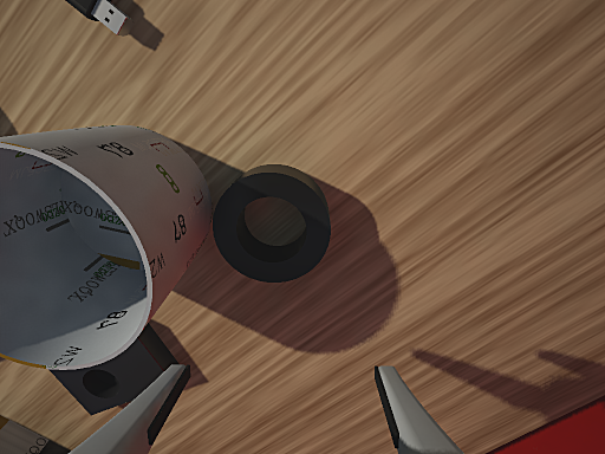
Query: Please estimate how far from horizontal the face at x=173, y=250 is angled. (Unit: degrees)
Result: about 90 degrees
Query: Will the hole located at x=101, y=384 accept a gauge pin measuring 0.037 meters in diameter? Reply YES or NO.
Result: NO
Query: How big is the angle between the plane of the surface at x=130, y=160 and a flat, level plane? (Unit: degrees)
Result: about 89 degrees
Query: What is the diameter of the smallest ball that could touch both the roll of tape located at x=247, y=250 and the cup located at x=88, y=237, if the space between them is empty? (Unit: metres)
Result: about 0.005 meters
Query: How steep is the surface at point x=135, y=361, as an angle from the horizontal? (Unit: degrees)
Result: about 0 degrees
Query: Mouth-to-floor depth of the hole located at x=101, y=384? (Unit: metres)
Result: about 0.010 meters
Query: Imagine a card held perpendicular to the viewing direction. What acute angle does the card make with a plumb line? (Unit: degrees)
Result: about 69 degrees
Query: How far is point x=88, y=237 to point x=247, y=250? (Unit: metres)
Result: about 0.087 meters
